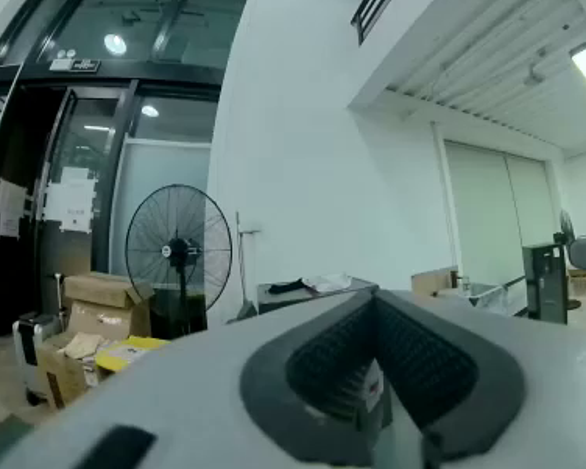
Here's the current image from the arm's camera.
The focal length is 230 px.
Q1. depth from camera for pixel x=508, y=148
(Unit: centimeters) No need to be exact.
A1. around 245 centimeters

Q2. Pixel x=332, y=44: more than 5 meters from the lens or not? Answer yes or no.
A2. no

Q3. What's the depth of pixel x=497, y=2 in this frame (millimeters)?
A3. around 679 millimeters

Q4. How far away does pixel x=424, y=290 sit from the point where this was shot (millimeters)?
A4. around 1993 millimeters

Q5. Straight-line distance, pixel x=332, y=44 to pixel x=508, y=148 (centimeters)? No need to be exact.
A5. around 311 centimeters

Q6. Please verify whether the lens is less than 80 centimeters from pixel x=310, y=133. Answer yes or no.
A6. no

